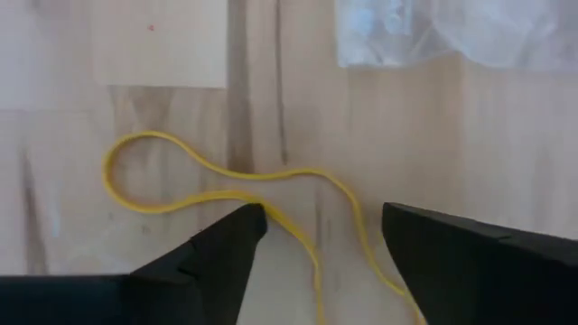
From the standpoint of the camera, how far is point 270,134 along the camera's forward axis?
90 mm

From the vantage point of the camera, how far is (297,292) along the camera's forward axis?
0.097 m

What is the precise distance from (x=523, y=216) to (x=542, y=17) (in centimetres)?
6.5

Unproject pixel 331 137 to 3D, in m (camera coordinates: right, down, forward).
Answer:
(0.013, -0.008, 0.092)

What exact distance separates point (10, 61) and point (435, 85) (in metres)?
0.126

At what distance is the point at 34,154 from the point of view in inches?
3.39

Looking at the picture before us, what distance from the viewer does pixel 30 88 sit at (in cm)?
8.4

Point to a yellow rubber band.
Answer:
(224, 195)

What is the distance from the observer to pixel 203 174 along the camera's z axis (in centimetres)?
9.0

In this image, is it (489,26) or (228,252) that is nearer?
(228,252)

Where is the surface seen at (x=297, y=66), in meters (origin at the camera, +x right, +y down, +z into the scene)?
(0.002, -0.029, 0.088)

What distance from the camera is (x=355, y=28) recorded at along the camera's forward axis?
8.9 cm

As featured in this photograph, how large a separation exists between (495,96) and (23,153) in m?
0.147

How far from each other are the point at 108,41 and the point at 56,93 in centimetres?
2.2

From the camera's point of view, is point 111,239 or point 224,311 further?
point 111,239

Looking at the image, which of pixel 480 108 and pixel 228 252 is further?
pixel 480 108

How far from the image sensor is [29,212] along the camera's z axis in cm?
8.8

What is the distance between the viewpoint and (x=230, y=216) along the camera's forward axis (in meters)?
0.086
